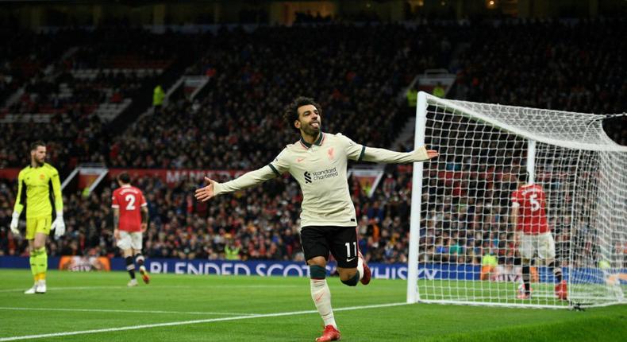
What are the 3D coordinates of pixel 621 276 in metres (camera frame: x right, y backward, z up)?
(5.53, -16.75, -1.89)

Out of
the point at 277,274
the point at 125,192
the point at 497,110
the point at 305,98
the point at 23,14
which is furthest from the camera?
the point at 23,14

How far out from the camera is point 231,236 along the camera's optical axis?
97.0ft

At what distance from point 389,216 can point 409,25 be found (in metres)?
15.5

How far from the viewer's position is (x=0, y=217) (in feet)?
107

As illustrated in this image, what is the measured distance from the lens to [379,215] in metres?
29.2

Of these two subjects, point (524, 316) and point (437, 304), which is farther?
point (437, 304)

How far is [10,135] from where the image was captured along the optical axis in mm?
38844

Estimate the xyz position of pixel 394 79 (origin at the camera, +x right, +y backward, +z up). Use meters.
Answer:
(3.26, -37.31, 3.64)

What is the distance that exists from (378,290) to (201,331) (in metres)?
8.77

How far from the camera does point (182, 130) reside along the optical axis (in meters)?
37.5

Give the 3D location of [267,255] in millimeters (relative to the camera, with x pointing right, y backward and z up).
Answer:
(-1391, -28422, -2577)

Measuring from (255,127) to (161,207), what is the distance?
579 centimetres

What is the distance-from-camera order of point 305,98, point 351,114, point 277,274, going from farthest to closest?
point 351,114 → point 277,274 → point 305,98

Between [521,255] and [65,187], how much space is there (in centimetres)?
2479

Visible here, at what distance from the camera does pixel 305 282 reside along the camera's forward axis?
2112 centimetres

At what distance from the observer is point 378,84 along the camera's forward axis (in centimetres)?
3725

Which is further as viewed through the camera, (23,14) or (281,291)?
(23,14)

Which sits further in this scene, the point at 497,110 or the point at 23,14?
the point at 23,14

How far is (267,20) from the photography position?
46.4 meters

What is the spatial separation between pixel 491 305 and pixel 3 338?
286 inches

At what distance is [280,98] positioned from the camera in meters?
38.0

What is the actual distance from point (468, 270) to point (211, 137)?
18.6 metres
